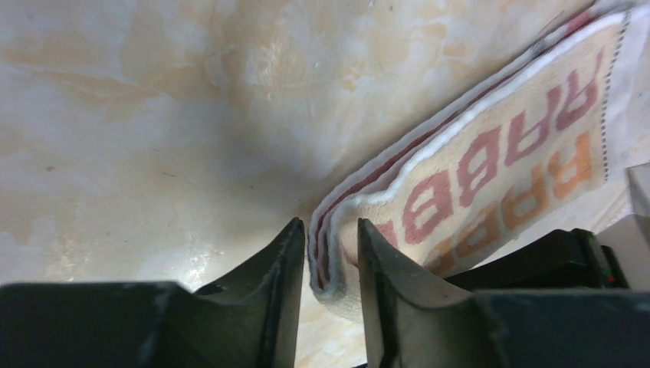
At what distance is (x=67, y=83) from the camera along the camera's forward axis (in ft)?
0.282

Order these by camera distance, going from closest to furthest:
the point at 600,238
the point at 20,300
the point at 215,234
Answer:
the point at 20,300 → the point at 215,234 → the point at 600,238

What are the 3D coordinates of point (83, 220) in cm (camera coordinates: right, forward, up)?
(-8.0, 10.6, -1.2)

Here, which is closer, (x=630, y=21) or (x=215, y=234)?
(x=215, y=234)

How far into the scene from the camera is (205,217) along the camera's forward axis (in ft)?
0.424

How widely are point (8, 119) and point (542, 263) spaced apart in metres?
0.226

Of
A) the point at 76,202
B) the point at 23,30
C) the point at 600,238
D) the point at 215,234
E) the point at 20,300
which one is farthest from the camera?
the point at 600,238

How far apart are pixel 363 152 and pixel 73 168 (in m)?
0.108

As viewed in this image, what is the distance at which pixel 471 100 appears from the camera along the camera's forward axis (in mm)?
171

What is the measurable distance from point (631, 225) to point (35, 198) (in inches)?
9.85

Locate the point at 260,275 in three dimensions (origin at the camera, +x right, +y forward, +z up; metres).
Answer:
(-0.018, 0.084, -0.023)

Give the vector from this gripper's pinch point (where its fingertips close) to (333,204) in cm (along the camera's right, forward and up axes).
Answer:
(0.1, 0.8, 1.0)

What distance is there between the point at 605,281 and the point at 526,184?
79 millimetres

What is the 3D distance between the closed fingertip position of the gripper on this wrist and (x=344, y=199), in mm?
15

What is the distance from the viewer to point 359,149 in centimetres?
15.1

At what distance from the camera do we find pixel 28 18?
0.250 ft

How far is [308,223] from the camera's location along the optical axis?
0.161 meters

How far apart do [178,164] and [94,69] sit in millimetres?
37

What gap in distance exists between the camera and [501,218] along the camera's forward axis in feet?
0.748

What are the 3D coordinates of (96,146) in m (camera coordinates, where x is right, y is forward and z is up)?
(-0.069, 0.097, 0.011)

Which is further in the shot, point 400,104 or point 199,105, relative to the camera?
point 400,104

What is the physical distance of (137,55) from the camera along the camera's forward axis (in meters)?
0.091

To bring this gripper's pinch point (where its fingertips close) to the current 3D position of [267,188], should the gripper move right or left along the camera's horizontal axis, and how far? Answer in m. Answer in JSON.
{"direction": "left", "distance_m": 0.026}

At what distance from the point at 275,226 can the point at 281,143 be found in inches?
1.62

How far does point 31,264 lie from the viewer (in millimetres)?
105

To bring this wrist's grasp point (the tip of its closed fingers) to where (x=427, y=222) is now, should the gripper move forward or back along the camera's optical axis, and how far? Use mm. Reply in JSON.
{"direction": "forward", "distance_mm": 38}

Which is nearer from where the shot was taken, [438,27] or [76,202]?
[76,202]
